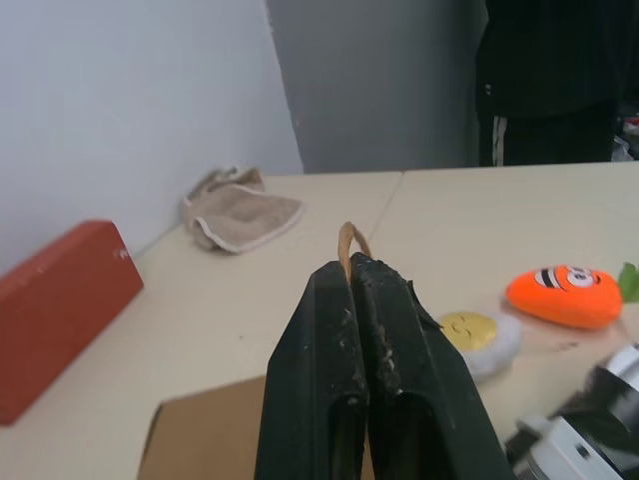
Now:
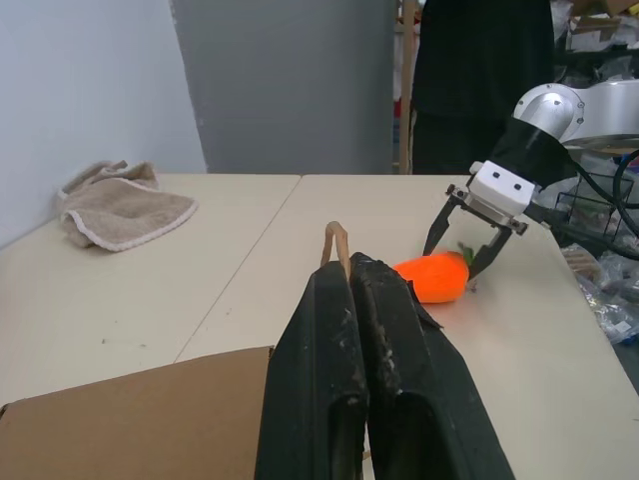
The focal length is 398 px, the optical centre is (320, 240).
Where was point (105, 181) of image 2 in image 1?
[222, 188]
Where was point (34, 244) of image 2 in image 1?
[168, 247]
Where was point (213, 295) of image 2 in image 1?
hidden
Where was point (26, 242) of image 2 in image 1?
[161, 245]
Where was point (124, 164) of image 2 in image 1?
[234, 170]
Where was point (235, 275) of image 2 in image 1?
hidden
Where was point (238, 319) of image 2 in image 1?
hidden
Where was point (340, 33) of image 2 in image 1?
[436, 22]
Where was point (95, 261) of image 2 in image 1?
[220, 262]
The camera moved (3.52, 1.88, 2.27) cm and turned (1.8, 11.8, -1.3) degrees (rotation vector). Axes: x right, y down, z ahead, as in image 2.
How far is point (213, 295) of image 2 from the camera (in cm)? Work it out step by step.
Match in image 1: hidden, so can't triangulate
Estimated depth: about 45.3 cm
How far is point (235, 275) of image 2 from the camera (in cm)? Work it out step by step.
Match in image 1: hidden, so can't triangulate
Estimated depth: about 48.3 cm
